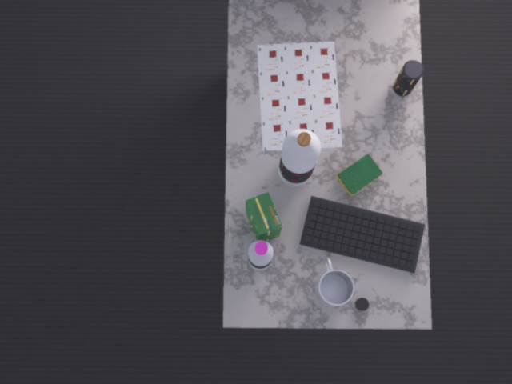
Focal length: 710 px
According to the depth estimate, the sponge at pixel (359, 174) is 6.0 feet from the camera.
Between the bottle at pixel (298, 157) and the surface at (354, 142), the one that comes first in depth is the bottle at pixel (298, 157).
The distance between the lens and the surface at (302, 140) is 5.1 feet.
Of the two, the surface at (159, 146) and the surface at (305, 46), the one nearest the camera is the surface at (305, 46).
